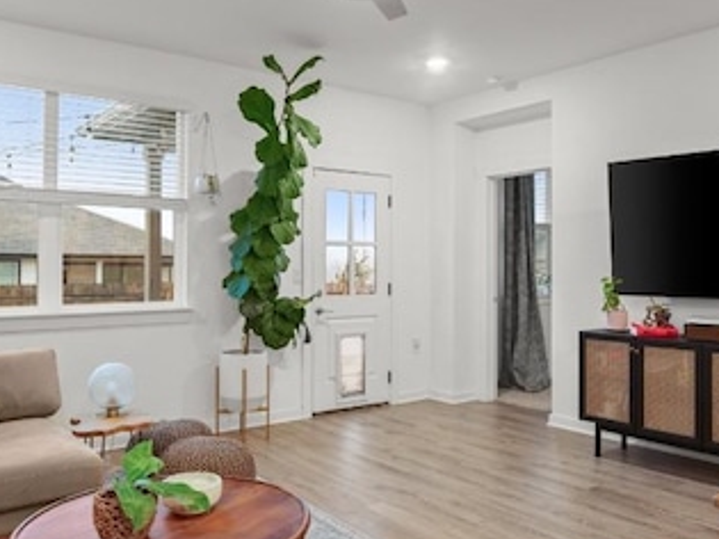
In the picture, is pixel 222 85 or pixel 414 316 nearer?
pixel 222 85

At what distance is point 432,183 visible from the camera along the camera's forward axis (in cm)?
653

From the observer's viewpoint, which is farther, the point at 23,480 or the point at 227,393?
the point at 227,393

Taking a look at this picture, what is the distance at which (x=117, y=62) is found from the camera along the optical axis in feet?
15.4

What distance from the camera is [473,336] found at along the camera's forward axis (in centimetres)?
636

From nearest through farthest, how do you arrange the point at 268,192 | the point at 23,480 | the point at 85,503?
1. the point at 85,503
2. the point at 23,480
3. the point at 268,192

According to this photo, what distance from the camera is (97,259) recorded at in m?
4.69

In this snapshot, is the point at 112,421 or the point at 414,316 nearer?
the point at 112,421

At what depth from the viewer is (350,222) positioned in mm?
5955

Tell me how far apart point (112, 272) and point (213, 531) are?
2985 millimetres

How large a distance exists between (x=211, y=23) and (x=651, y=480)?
3.87m

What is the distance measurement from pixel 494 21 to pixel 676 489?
297cm

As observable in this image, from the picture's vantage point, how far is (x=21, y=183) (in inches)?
172

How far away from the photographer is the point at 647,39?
4619 millimetres

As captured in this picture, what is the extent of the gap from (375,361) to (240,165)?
2.15m

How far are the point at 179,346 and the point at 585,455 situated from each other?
291 centimetres

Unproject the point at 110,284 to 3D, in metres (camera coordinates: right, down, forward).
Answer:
(-1.75, 0.10, 4.76)

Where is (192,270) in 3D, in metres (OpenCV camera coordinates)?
(-1.24, 0.00, 5.01)

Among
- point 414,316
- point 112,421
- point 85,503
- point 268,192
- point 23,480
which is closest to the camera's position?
point 85,503

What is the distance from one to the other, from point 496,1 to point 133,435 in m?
3.36

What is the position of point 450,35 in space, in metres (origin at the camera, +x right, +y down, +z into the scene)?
(0.60, -1.56, 4.49)

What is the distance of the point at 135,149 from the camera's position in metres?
4.83

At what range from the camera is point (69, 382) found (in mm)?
4454
